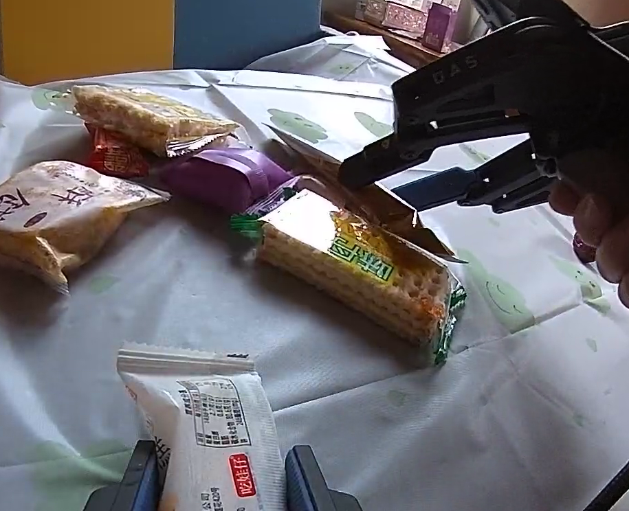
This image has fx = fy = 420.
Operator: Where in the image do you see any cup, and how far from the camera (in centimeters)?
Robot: This photo doesn't show any cup.
Operator: So how far away from us is the red label seen at x=243, y=477 in this picture?
Robot: 9.3 cm
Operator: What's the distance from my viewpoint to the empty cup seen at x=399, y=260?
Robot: This image doesn't seem to have an empty cup in it.
